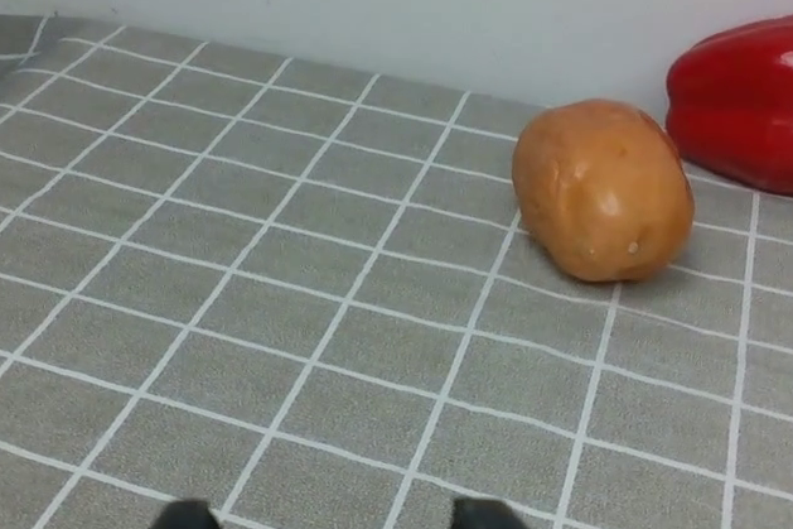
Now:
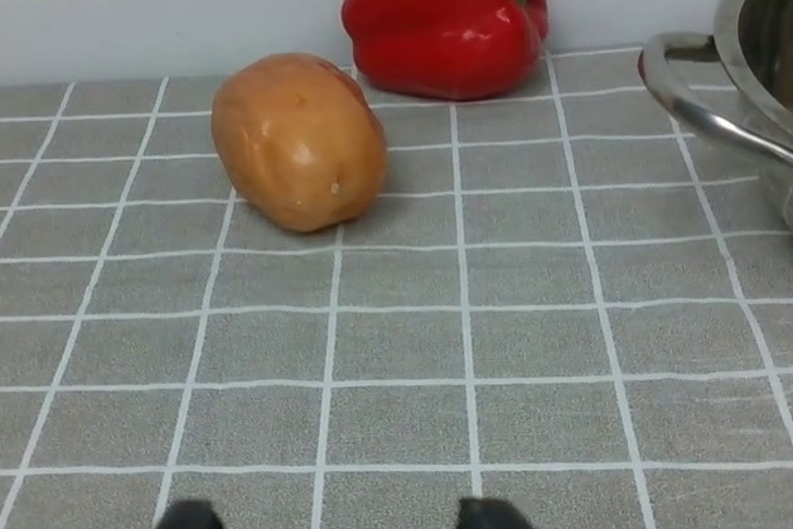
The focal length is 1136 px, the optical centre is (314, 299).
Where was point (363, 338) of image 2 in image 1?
[624, 403]
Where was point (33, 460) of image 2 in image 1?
[283, 424]
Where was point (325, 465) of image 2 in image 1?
[565, 517]
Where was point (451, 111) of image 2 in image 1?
[754, 199]
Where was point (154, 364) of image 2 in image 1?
[411, 367]
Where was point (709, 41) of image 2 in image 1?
out of view
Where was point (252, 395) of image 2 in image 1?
[503, 426]
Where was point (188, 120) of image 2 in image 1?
[484, 139]
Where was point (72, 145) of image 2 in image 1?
[366, 134]
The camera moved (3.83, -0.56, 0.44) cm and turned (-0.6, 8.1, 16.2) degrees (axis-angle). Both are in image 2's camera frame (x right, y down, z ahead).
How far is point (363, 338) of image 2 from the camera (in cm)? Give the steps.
Same point in image 1: (624, 403)
Lens distortion: small
Corrected for the turn = (624, 403) rotated by (0.6, -8.1, -16.2) degrees = (473, 323)
Disparity in x = 473 − 363 = 110 px
Pixels from centre = 473 − 314 = 159 px
Depth = (focal length × move right − pixels from centre × move ahead) ÷ disparity = (1136 × 3.83 − 159 × 0.44) ÷ 110 = (4350.88 − 69.96) ÷ 110 = 4280.92 ÷ 110 = 38.9 cm
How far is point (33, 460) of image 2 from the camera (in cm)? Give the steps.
Same point in image 1: (283, 424)
Lens distortion: small
Corrected for the turn = (283, 424) rotated by (0.6, -8.1, -16.2) degrees = (158, 440)
Disparity in x = 158 − 33 = 125 px
Pixels from centre = 158 − 314 = -156 px
Depth = (focal length × move right − pixels from centre × move ahead) ÷ disparity = (1136 × 3.83 − (-156) × 0.44) ÷ 125 = (4350.88 − (-68.64)) ÷ 125 = 4419.52 ÷ 125 = 35.4 cm
